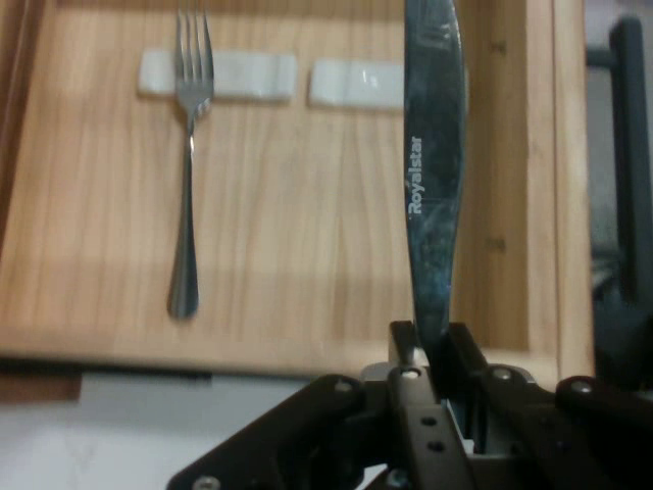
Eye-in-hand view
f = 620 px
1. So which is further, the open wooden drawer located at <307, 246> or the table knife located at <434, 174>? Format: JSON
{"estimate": "open wooden drawer"}
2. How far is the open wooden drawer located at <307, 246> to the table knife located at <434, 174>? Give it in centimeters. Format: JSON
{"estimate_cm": 25.1}
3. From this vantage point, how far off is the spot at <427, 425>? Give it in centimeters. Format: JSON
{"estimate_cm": 11.2}
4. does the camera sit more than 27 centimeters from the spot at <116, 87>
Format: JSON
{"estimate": true}
